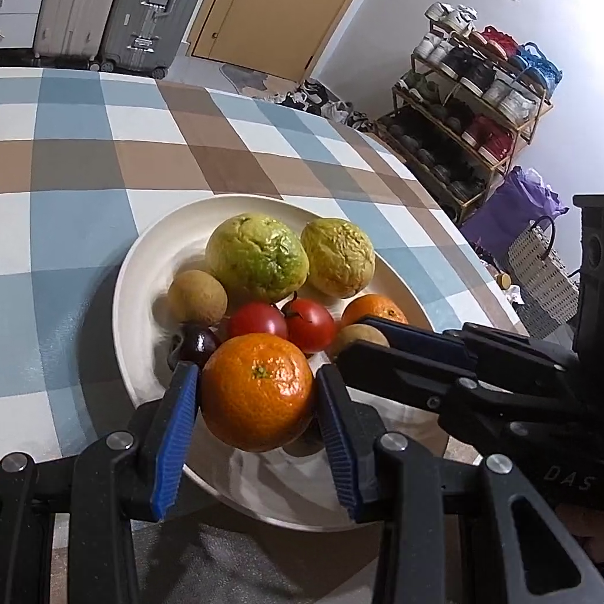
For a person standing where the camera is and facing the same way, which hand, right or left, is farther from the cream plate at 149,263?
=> right
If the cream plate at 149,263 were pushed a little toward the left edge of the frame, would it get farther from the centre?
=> yes
